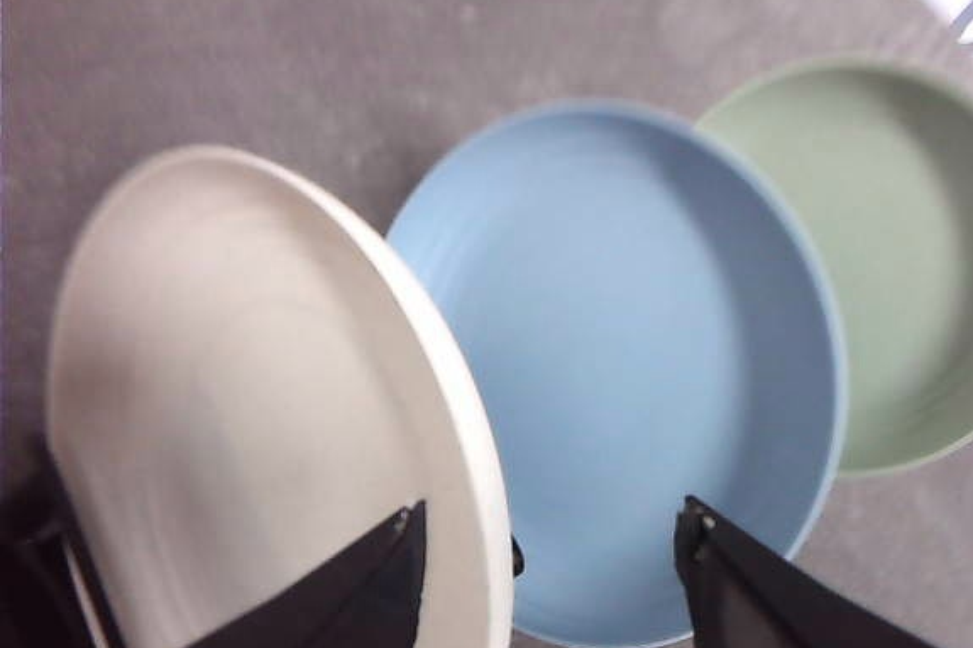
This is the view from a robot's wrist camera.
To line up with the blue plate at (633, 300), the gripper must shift right.
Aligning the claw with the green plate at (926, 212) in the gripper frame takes 17 cm to the right and 2 cm up.
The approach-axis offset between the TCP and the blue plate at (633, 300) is 16 cm.
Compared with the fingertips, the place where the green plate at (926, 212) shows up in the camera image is higher.
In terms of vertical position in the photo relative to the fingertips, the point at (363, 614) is further down.
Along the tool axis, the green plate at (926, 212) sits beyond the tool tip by 24 cm.
